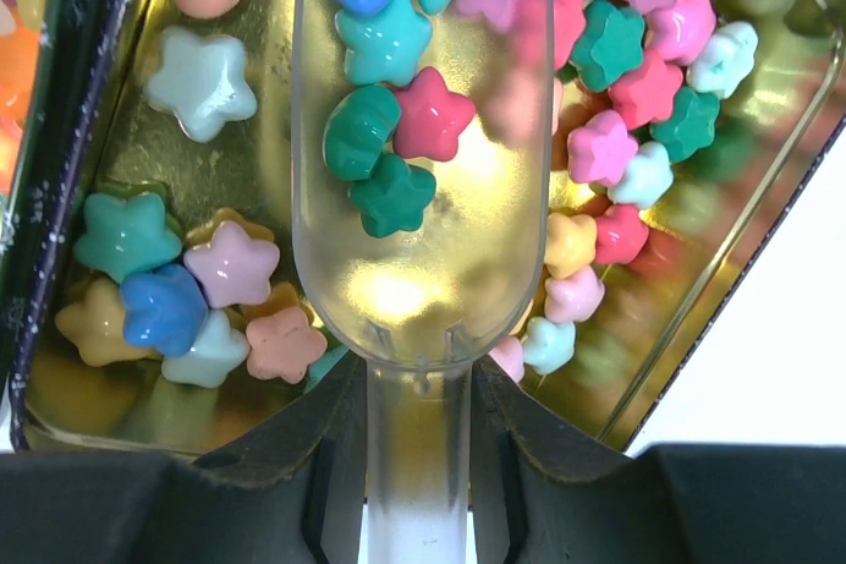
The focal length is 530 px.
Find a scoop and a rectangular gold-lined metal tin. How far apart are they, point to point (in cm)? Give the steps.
Scoop: at (418, 294), depth ≈ 11.9 cm
Rectangular gold-lined metal tin: at (113, 406), depth ≈ 13.4 cm
Difference across the image ≈ 8.3 cm
Depth difference = 13.4 − 11.9 = 1.5 cm
Distance = √(difference across the image² + depth difference²) = √(8.3² + 1.5²) = 8.4 cm
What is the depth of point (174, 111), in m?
0.127
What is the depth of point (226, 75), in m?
0.124
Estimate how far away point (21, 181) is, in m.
0.080
